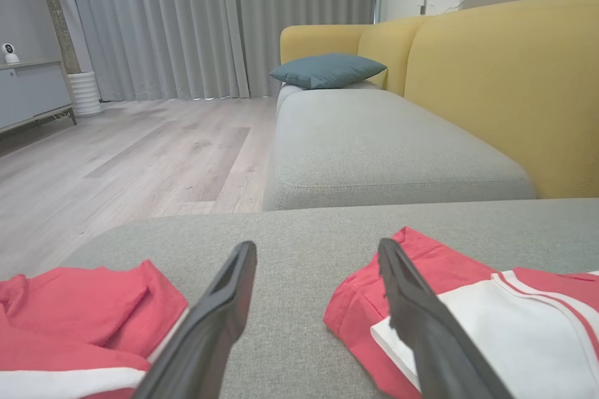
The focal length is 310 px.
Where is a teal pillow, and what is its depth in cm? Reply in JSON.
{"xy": [331, 70], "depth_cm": 155.9}
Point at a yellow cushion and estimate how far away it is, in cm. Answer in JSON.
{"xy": [576, 76], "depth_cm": 56.4}
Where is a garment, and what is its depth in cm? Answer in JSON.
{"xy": [32, 371], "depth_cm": 17.6}
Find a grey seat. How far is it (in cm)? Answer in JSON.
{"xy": [300, 390], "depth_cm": 20.1}
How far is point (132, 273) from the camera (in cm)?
26.5
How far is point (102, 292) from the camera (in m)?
0.252
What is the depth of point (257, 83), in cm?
350.4
